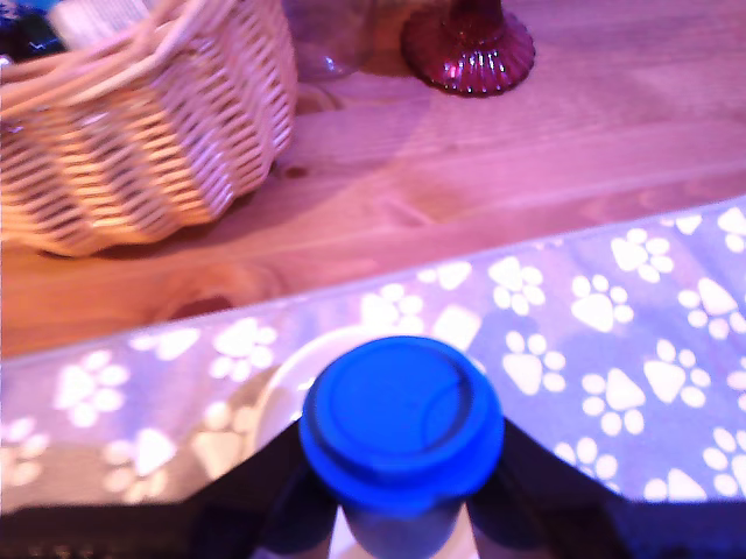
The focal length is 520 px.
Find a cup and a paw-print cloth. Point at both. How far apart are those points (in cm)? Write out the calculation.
Cup: at (400, 425), depth ≈ 8.5 cm
Paw-print cloth: at (604, 332), depth ≈ 26.8 cm
Offset across the image ≈ 11.2 cm
Depth offset = 26.8 - 8.5 = 18.3 cm
Distance = √(offset across the image² + depth offset²) = √(11.2² + 18.3²) = 21.5 cm
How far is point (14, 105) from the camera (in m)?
0.17
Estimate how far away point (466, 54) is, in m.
0.34
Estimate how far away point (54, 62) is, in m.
0.17
